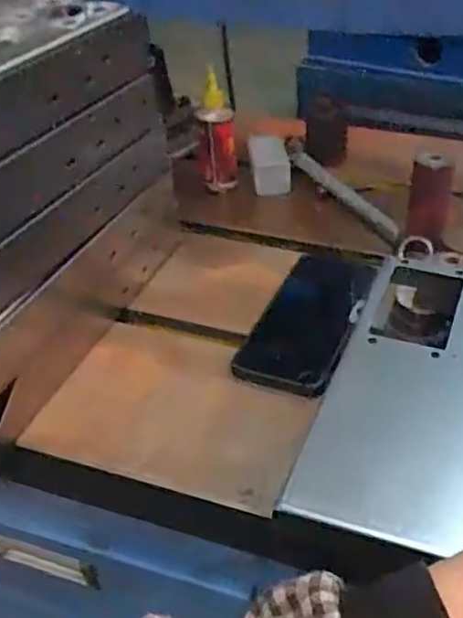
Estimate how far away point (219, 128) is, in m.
0.719
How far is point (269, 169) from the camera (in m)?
0.747
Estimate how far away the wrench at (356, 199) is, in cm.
71.6
